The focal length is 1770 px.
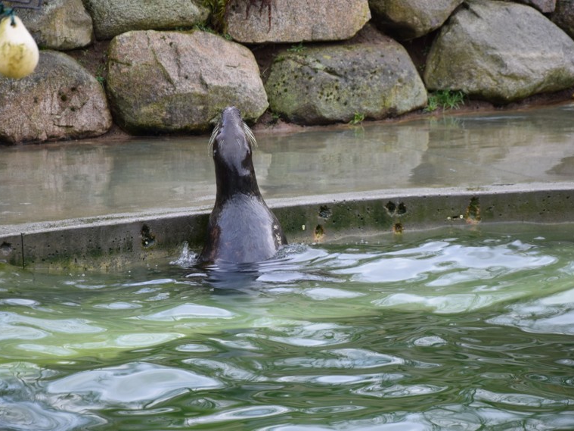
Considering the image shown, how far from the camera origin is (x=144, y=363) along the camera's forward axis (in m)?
6.91

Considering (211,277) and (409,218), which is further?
(409,218)

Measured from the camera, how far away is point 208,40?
707 inches

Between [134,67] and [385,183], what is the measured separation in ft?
16.9

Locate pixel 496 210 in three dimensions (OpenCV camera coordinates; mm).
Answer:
(1419, -36, 12020)

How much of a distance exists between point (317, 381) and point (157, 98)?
10.9 meters

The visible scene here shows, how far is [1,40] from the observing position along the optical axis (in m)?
6.29

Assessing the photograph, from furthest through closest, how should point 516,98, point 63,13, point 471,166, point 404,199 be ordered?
point 516,98 → point 63,13 → point 471,166 → point 404,199

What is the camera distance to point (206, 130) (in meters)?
17.7

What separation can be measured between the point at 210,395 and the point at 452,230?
5.72 m

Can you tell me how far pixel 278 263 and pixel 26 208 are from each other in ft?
6.82

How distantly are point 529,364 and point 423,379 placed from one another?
0.53 metres

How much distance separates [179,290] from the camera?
937 cm

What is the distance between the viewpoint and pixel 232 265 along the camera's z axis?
10.0 meters

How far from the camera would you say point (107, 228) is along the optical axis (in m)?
10.5

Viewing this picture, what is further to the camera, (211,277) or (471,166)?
(471,166)

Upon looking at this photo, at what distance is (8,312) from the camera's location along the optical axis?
8410 mm

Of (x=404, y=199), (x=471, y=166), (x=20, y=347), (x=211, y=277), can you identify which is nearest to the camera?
(x=20, y=347)

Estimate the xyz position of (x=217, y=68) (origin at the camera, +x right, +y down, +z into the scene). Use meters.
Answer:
(-0.69, -1.45, 17.56)

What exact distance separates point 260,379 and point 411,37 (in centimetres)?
1454

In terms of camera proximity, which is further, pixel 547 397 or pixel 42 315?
pixel 42 315

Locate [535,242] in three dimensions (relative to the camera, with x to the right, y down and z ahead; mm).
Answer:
(1569, 167, 11223)

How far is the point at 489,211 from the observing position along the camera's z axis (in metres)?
12.0
